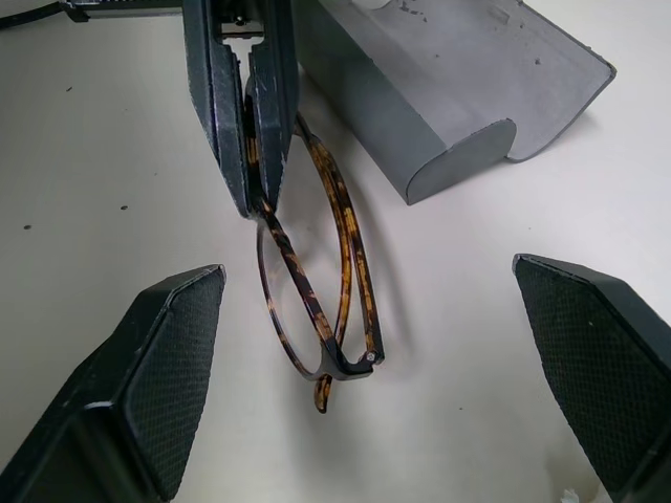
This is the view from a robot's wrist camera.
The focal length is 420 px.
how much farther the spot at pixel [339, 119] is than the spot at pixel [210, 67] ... 8.2 cm
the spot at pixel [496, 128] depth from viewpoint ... 16.5 cm
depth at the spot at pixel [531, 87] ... 22.1 cm
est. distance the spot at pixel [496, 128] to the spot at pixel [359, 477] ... 13.7 cm
